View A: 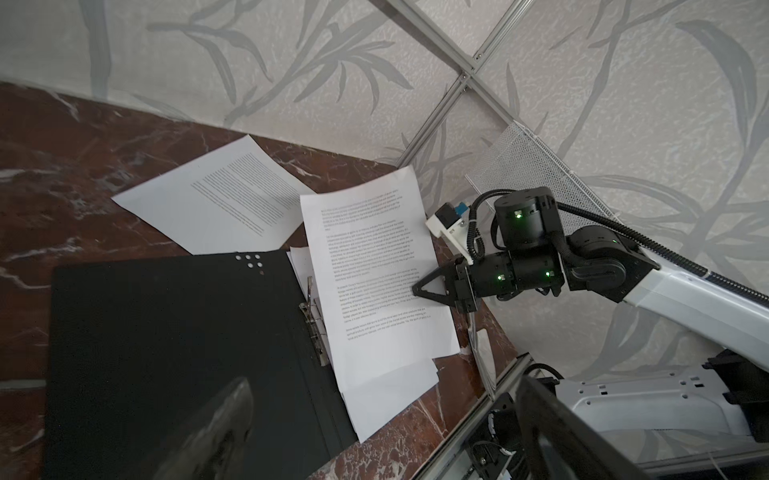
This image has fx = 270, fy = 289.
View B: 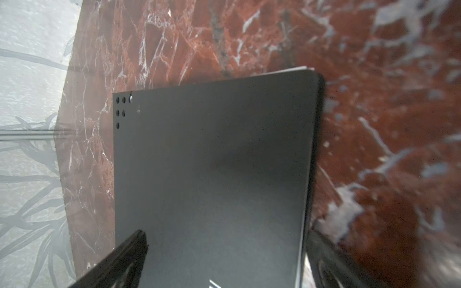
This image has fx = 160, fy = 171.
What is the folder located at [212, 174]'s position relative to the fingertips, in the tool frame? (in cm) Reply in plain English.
Shift 1 centimetre left, 1 centimetre up and 4 centimetres forward.

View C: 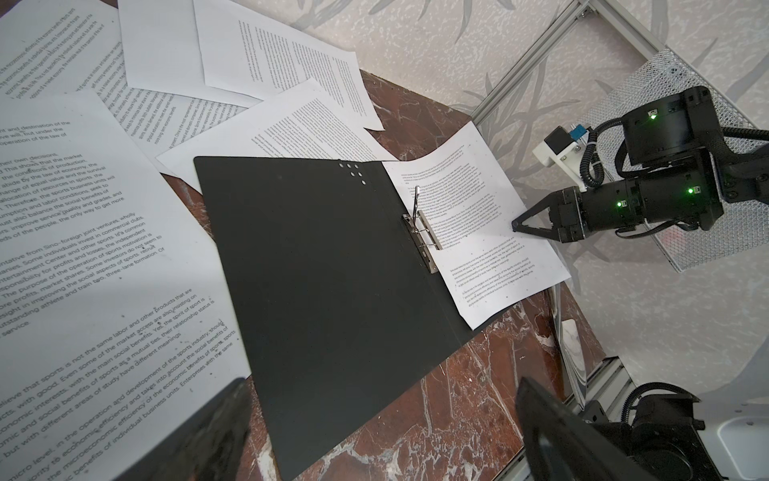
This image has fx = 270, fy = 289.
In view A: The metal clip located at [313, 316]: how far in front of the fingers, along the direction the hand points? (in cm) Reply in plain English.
About 28 centimetres along the axis.

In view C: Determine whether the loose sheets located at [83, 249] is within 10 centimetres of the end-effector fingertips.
no

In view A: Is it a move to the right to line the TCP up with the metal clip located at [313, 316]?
no

